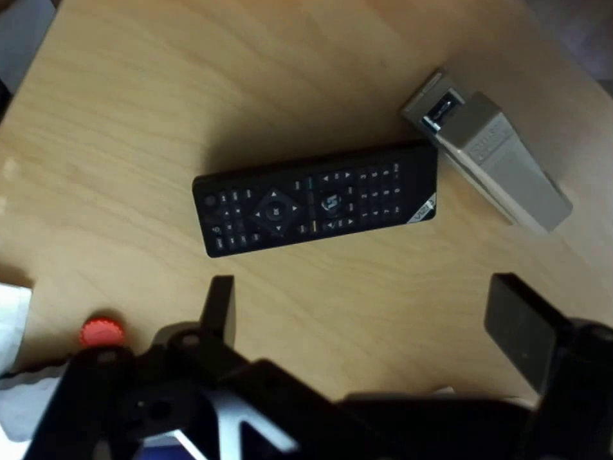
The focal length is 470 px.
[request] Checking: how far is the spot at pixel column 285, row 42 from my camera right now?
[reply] 11 inches
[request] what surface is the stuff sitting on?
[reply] light wood-grain tabletop
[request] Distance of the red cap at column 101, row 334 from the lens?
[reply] 14 inches
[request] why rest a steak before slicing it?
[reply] Resting lets the meat hold on to more of its juices when it's cut.
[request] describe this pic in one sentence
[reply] A wrist-camera view of a black remote, a grey-beige stapler and a small red cap on a light wooden surface, with dark gripper fingers at the bottom.
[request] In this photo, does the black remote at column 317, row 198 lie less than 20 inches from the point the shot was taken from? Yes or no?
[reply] yes
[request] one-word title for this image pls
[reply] Tabletop
